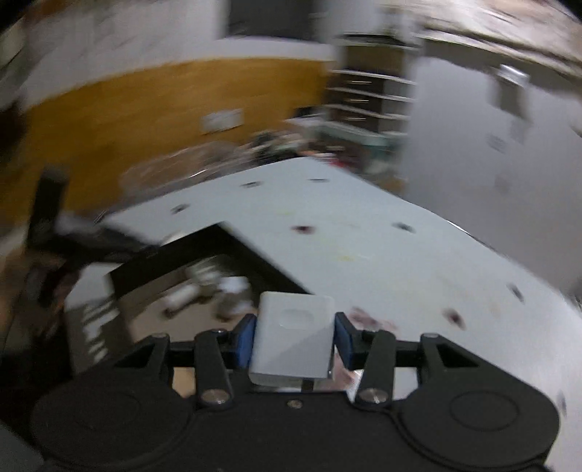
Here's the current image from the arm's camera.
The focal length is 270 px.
What's the difference between how far the spot at pixel (421, 181) is and how far the black box located at (247, 251) is from the camera?
[1] 1.797 m
[2] 0.906 m
[2]

Depth-wise, which is further back, the white square charger block located at (291, 349) or the spot at pixel (281, 31)?
[1] the spot at pixel (281, 31)
[2] the white square charger block located at (291, 349)
[1]

Camera-to-spot at pixel (73, 257) range?
[1] 0.200 m
[2] 0.439 m
[1]

camera distance: the spot at pixel (301, 44) less than the spot at pixel (173, 113)?
[1] No
[2] Yes
[1]

Does the spot at pixel (331, 326) or the spot at pixel (367, 174) sit farther from the camera?
[1] the spot at pixel (331, 326)
[2] the spot at pixel (367, 174)
[2]

